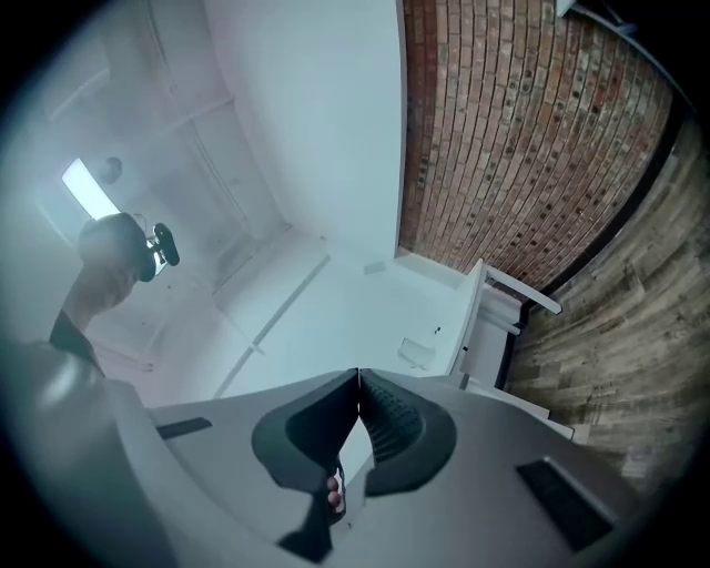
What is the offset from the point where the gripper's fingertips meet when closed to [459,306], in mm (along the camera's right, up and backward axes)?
(613, -77, -825)

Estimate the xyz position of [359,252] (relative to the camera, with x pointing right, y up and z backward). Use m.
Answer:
(-0.004, 0.319, -1.590)

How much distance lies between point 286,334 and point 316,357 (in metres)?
0.354

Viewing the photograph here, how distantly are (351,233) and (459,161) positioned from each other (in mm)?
1068

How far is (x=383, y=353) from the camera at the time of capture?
1215 mm

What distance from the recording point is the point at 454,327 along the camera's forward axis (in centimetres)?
83.6

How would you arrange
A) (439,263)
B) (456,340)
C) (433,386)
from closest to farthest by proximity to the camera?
(433,386) < (456,340) < (439,263)

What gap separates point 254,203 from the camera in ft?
5.261

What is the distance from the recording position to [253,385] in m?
1.137

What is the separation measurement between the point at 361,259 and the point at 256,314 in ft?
3.690

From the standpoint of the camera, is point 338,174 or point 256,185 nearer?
point 338,174

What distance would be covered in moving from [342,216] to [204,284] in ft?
5.781

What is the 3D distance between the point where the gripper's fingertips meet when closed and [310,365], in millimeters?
1304

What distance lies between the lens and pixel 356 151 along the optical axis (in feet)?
2.839

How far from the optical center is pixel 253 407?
55 millimetres

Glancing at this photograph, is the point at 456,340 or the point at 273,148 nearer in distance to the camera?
the point at 456,340

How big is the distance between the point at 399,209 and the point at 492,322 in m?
1.209

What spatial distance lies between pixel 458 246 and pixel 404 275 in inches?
21.36

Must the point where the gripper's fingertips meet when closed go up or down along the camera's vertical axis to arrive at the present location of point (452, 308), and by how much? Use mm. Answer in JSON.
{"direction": "down", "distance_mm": 113}

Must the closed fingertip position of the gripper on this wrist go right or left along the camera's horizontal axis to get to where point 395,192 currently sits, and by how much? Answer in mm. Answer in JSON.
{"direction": "right", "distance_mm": 231}

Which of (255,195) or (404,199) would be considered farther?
(255,195)

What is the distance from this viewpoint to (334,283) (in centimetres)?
160.0

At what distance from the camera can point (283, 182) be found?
56.94 inches

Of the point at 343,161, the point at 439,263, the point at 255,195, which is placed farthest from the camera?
the point at 255,195

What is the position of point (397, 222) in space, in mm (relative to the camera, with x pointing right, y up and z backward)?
(276, 467, -1181)

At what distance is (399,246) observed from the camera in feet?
5.053

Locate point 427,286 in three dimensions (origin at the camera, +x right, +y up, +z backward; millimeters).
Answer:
(603, -12, -1442)
